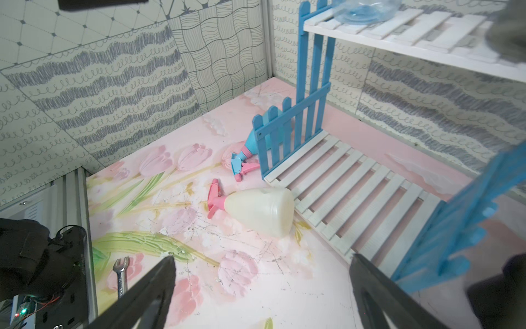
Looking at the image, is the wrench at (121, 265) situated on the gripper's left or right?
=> Left
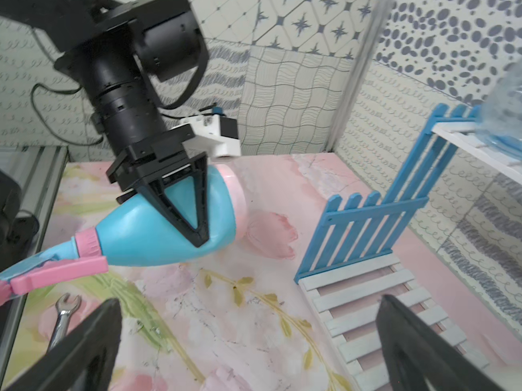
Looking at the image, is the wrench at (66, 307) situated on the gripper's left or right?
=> Left
